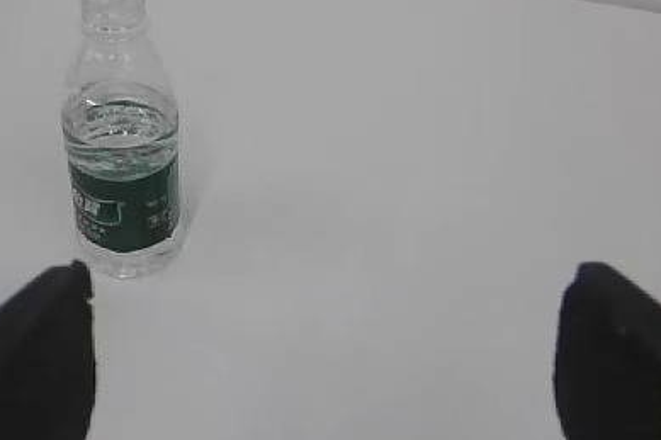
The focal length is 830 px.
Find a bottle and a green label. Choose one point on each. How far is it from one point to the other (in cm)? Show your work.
Bottle: at (119, 114), depth ≈ 41.6 cm
Green label: at (124, 216), depth ≈ 44.3 cm
Gap across the image ≈ 5.4 cm
Depth gap = 44.3 − 41.6 = 2.7 cm
Straight-line distance = √(gap across the image² + depth gap²) = √(5.4² + 2.7²) = 6.0 cm
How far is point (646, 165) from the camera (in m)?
0.595
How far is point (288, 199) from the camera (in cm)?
53.8
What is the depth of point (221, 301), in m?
0.472
